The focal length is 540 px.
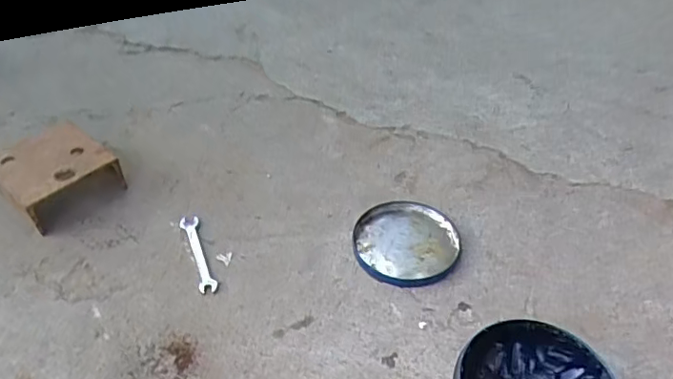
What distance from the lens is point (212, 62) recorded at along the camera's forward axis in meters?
0.965

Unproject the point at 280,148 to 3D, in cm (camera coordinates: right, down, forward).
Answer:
(-7.7, -5.7, 74.7)

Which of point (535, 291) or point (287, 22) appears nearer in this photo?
point (535, 291)

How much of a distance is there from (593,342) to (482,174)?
256 mm

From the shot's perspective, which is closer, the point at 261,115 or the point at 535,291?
the point at 535,291

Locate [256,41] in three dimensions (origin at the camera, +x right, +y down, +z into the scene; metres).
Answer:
(-0.145, -0.268, 0.982)

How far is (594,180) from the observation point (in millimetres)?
707

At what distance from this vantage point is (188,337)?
53.8 cm

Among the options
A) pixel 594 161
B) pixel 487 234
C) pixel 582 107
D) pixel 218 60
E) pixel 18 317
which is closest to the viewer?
pixel 18 317

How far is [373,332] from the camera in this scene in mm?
540

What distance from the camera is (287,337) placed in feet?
1.768

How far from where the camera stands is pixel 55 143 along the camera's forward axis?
68.7 cm

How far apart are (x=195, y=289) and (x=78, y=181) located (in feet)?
0.688

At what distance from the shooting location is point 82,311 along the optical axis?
0.562 meters

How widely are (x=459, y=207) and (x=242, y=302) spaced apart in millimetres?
292

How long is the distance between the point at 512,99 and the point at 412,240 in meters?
0.342

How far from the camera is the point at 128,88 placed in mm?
862

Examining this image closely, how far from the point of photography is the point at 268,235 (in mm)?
644

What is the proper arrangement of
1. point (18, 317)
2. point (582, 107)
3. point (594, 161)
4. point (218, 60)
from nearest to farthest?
point (18, 317) < point (594, 161) < point (582, 107) < point (218, 60)

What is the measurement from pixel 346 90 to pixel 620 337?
1.685 feet

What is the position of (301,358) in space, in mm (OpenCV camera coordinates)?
(-34, 164, 519)

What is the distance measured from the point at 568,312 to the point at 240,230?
377 millimetres

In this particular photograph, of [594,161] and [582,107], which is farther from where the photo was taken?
[582,107]
